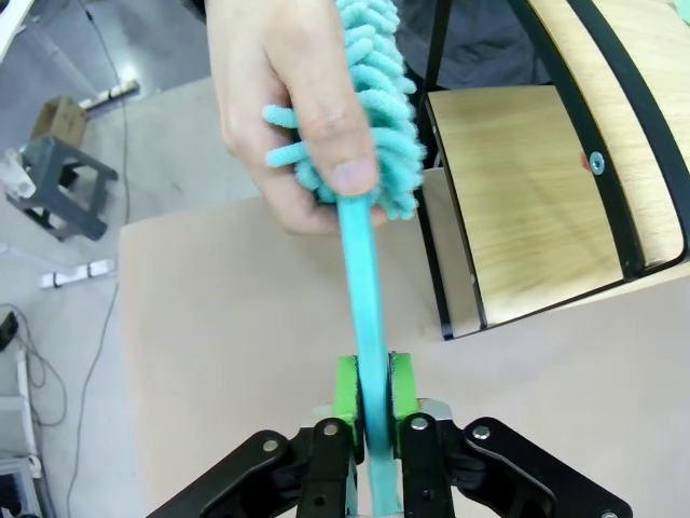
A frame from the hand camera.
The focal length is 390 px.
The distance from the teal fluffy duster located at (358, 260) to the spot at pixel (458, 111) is 0.235 m.
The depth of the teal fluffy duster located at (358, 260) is 0.127 m.
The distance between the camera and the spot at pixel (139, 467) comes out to 0.401 m.
